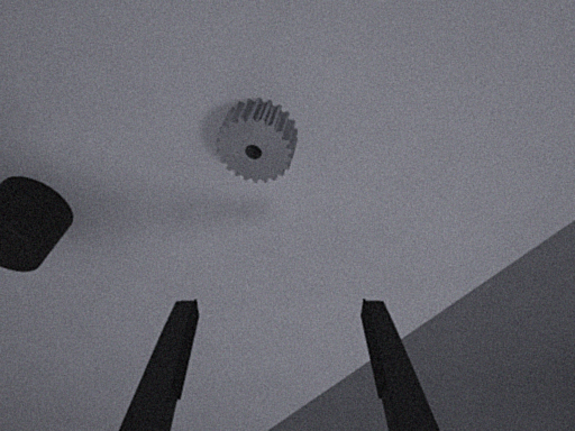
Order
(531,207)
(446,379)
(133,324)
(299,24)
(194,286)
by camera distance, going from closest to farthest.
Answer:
(299,24)
(531,207)
(194,286)
(133,324)
(446,379)

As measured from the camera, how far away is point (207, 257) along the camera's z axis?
0.283 meters

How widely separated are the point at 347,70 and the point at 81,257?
24.2 cm

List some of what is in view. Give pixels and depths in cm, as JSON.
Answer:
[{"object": "cylinder", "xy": [30, 222], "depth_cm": 24.1}, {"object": "gear", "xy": [258, 131], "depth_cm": 18.4}]

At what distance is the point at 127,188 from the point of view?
249 mm

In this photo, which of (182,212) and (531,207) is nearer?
(531,207)

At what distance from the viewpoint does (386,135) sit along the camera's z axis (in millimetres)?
195

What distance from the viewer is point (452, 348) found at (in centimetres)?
163.4

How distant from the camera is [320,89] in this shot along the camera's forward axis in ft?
0.604

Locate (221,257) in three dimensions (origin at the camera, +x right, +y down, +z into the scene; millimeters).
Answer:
(-45, 29, 280)

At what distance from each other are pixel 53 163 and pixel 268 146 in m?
0.142

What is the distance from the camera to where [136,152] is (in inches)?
8.97

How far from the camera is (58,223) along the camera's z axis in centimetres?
25.9

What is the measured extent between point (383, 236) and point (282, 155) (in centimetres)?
8.7

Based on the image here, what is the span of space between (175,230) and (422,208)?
0.154 metres

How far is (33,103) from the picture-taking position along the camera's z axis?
0.711 feet

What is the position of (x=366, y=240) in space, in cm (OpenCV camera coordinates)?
(4.7, 1.5, 24.6)

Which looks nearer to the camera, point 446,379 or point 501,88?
point 501,88
